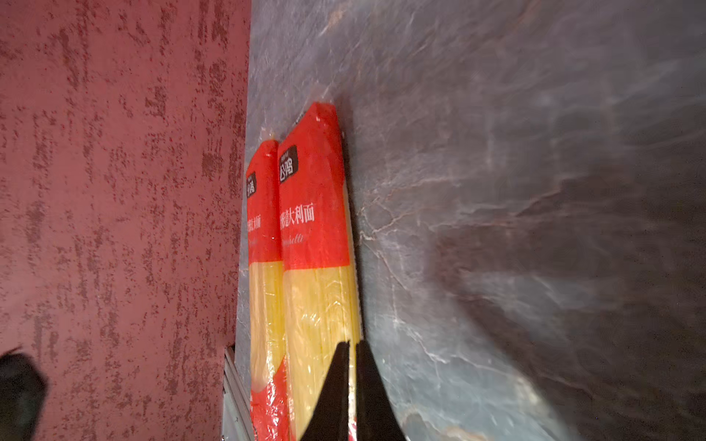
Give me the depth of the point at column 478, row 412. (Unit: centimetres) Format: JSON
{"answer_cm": 10.6}
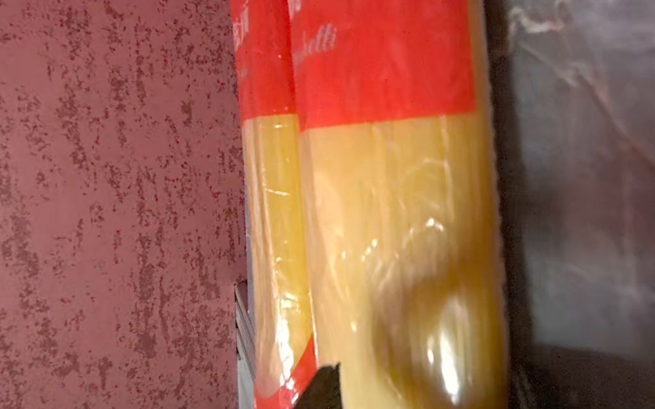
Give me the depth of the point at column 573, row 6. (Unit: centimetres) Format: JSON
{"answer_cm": 6.8}
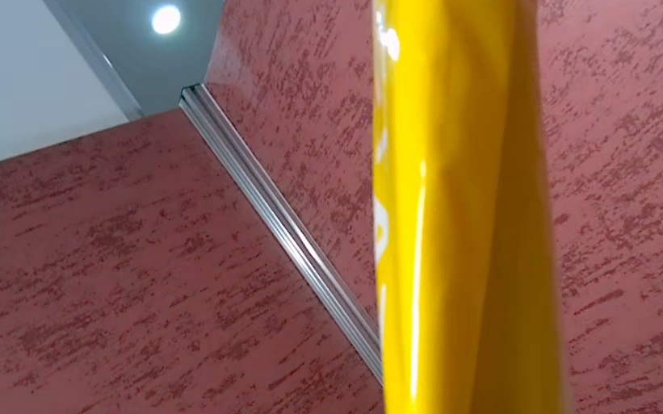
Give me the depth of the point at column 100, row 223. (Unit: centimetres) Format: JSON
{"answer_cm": 76.0}
